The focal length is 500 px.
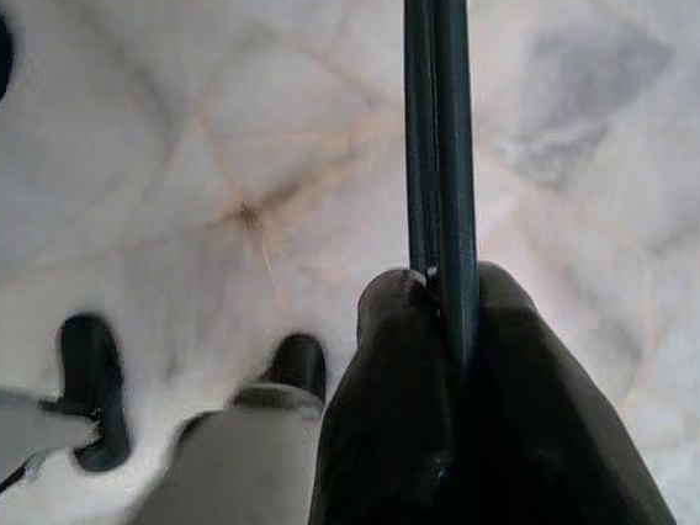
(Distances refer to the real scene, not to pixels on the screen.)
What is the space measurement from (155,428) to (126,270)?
203 mm

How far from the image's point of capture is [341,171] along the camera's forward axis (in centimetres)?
62.9

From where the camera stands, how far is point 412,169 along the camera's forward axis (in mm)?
100

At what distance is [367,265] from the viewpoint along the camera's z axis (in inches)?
24.78

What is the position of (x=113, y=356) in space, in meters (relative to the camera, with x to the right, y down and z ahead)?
(-0.295, 0.118, 0.628)

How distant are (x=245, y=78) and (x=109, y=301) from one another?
32.8cm

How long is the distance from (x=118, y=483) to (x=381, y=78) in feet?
2.004

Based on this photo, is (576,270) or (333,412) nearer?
(333,412)

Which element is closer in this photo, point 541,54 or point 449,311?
point 449,311

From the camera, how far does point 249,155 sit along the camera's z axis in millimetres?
629

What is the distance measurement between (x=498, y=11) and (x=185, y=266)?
51.1cm

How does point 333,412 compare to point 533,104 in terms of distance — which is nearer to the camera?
point 333,412

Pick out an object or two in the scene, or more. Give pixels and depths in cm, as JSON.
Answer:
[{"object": "thin dark straight rod", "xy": [444, 122], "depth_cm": 7.2}]

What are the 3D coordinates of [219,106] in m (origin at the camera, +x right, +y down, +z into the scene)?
(-0.163, -0.195, 0.629)

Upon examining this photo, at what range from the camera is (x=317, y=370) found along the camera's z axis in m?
0.606

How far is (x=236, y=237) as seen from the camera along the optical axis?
63.0 centimetres

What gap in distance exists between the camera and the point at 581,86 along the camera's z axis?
63.1 cm

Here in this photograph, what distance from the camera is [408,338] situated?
67 millimetres
